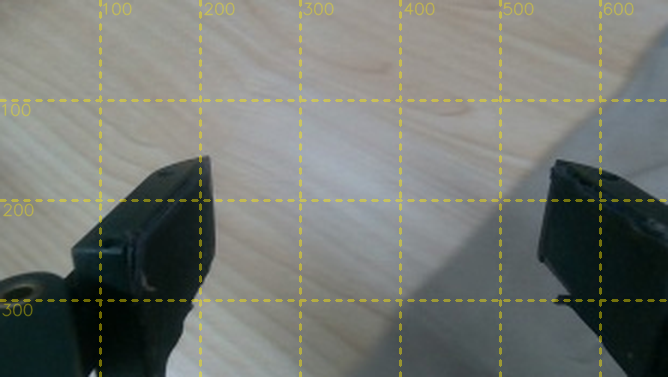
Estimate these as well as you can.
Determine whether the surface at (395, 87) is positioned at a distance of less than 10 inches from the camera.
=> yep
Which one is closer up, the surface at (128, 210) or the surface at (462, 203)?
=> the surface at (128, 210)
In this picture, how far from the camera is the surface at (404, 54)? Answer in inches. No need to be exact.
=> 9 inches
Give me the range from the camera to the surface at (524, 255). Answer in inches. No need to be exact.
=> 7 inches
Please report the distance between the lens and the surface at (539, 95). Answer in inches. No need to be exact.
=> 8 inches
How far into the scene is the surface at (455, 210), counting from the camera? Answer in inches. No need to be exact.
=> 7 inches
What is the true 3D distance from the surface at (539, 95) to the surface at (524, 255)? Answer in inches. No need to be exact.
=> 3 inches
